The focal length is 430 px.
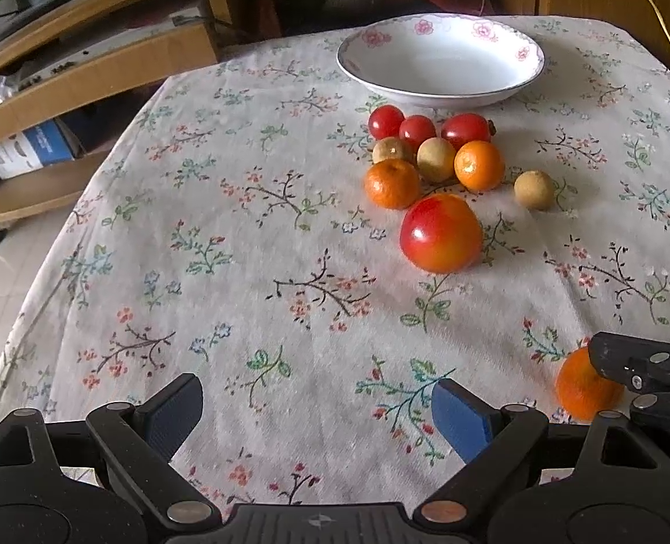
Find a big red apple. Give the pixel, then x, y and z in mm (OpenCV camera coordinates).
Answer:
(442,233), at (53, -19, 207)

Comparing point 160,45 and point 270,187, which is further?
point 160,45

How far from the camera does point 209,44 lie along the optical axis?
43.7 cm

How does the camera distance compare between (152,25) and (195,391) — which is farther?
(152,25)

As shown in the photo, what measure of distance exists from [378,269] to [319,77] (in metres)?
0.24

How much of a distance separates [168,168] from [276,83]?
146mm

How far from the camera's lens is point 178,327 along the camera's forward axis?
227 millimetres

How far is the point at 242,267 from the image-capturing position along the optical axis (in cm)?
25.0

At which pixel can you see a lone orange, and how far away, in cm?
(583, 386), 15.9 cm

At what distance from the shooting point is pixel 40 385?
20.6 cm

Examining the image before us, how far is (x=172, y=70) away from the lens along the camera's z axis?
1.506 feet

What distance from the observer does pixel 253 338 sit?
8.61 inches

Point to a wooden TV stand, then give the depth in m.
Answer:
[61, 86], 0.458 m

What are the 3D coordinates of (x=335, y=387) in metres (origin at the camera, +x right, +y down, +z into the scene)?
(0.000, 0.054, 0.198)

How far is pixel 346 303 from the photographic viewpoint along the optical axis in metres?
0.22

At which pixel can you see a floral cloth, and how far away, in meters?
(234, 271), 0.249 meters

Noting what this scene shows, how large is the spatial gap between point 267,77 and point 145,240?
0.23 metres

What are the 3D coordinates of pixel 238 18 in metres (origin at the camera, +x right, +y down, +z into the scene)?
(-0.120, -0.327, 0.475)

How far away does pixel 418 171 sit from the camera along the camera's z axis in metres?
0.28

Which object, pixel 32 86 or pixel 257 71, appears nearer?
pixel 257 71

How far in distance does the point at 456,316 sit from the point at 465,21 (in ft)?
1.08
